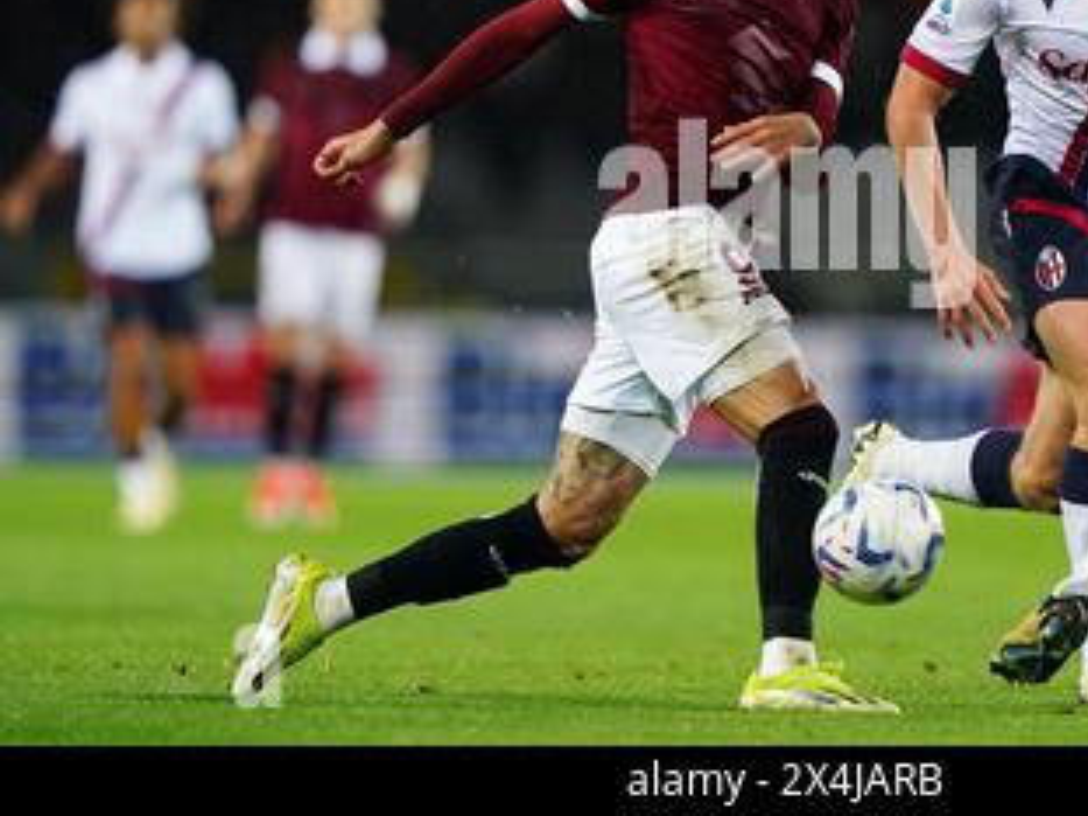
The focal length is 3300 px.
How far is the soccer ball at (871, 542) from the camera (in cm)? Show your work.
Endpoints: (813, 542), (945, 542)
True span ≈ 29.9 cm
Span in pixels = 945 - 813 = 132 px
Distance = focal length · true span / span in pixels = 3300 · 29.9 / 132 = 747.5 cm
